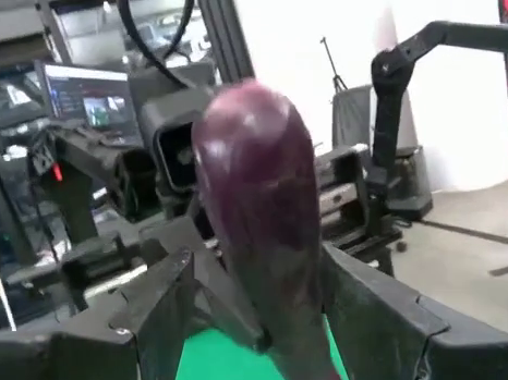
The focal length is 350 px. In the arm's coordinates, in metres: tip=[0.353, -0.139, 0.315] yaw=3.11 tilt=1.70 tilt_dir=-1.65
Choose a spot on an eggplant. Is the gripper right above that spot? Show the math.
Eggplant: at (257, 173)
Spot straight below the gripper: (261, 261)
Gap right in the image ≈ 0.006 m
Gap up in the image ≈ -0.002 m
Image right, in the arm's axes = (cos(yaw), sin(yaw)) = (cos(3.11), sin(3.11)) = (-1.000, 0.032)
Image up, in the arm's axes = (-sin(yaw), cos(yaw)) = (-0.032, -1.000)
Move = gap right × image right + gap up × image up = 0.006 × (-1.000, 0.032) + (-0.002) × (-0.032, -1.000) = (-0.006, 0.002) m
New position = tip + move = (0.353, -0.139) + (-0.006, 0.002) = (0.347, -0.137) m
Length of the move = √((-0.006)² + 0.002²) = 0.006 m
Lined up (within 0.02 m)? 0.006 < 0.02, so yes
